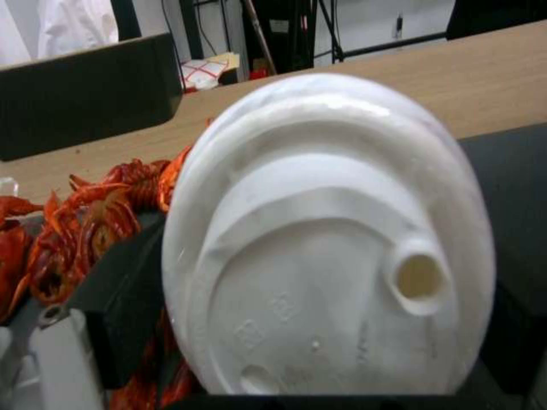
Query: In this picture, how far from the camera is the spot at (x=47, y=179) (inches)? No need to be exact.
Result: Approx. 12 inches
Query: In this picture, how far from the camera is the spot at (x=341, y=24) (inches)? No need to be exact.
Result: Approx. 90 inches
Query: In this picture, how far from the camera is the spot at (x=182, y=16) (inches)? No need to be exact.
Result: Approx. 38 inches
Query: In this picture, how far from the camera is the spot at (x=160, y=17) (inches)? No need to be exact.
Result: Approx. 30 inches
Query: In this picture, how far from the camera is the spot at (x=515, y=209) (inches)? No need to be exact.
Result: Approx. 6 inches
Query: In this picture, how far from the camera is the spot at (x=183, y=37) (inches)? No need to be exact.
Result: Approx. 38 inches
